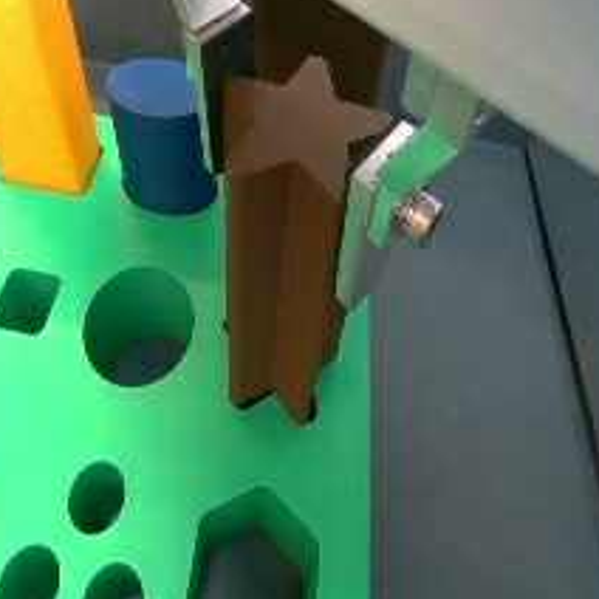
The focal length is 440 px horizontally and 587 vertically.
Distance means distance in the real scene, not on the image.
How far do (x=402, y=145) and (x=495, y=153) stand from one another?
1.022 ft

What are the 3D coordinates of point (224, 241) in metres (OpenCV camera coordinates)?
(-0.041, -0.023, 0.236)

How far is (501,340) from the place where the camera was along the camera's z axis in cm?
29.4

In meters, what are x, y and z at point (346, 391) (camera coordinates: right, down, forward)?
(0.021, 0.032, 0.205)

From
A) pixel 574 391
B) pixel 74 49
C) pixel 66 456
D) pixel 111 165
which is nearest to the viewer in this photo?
pixel 66 456

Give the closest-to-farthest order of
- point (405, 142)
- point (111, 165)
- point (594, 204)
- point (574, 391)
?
point (405, 142) < point (111, 165) < point (574, 391) < point (594, 204)

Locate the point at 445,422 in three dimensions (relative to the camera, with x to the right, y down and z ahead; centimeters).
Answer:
(8.4, 5.3, 26.1)

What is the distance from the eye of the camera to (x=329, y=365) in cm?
21.1

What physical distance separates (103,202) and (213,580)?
15.9 cm

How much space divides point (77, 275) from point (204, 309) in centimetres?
6.6

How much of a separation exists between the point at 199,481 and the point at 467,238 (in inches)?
9.50

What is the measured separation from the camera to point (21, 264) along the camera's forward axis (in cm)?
21.3

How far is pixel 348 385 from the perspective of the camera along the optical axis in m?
0.21

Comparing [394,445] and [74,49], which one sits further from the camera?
[394,445]

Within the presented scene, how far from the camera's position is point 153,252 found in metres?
0.23

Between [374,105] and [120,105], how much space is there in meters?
0.12

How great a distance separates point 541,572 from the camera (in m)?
0.23

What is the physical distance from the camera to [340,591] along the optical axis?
168mm

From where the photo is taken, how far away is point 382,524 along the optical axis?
23.1cm

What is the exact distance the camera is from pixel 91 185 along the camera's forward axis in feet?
0.80

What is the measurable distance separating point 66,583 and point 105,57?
331 mm

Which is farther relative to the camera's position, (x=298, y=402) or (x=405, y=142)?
(x=298, y=402)
